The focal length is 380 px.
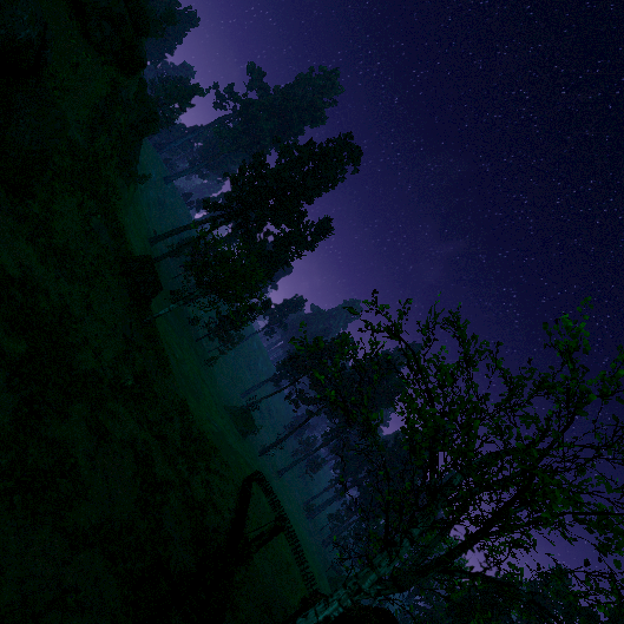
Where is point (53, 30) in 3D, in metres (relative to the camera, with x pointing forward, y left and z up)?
(20.46, 14.44, 15.74)

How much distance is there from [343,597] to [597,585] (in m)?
7.17

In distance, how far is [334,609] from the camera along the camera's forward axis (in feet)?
37.5

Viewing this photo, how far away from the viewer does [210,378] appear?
7147 cm

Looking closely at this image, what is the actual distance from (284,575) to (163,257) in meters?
43.1

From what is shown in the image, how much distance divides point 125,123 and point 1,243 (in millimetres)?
23490

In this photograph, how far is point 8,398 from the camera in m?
10.8

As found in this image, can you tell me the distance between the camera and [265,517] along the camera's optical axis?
41544 mm

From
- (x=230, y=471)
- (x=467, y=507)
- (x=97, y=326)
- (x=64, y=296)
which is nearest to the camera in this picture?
(x=467, y=507)

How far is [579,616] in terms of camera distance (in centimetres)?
7089

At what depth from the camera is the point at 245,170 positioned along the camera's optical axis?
213 ft

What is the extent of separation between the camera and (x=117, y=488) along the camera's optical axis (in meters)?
13.7

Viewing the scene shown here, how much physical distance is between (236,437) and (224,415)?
4.05 meters

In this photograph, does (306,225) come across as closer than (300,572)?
No

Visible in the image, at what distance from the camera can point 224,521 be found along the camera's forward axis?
2579 cm

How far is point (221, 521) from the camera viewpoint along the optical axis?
2525 centimetres

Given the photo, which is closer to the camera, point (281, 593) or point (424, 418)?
point (424, 418)

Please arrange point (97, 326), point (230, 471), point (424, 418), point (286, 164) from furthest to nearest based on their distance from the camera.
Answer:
point (286, 164), point (230, 471), point (97, 326), point (424, 418)

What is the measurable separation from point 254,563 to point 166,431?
20338 mm

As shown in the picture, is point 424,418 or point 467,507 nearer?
point 424,418

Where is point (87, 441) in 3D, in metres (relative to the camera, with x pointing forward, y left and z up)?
(13.50, 8.04, -4.63)

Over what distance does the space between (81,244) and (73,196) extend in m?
2.79

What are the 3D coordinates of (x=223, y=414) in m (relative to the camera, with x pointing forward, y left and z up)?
(62.49, 14.70, -16.87)
